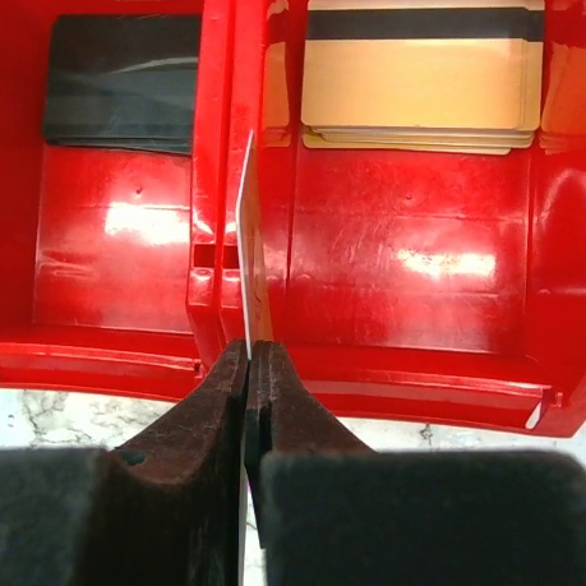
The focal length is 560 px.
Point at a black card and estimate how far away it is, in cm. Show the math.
Position in the image: (124, 82)
Edge pixels: (115, 148), (126, 16)
Size in the image = sqrt((126 - 115)**2 + (148 - 16)**2) = 132 px
Physical size ~ 5.9 cm
Depth = focal length * physical size / size in the image = 560 * 5.9 / 132 = 25.0 cm
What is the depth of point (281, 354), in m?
0.131
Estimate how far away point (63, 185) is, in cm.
26.0
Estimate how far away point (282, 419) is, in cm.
8.9
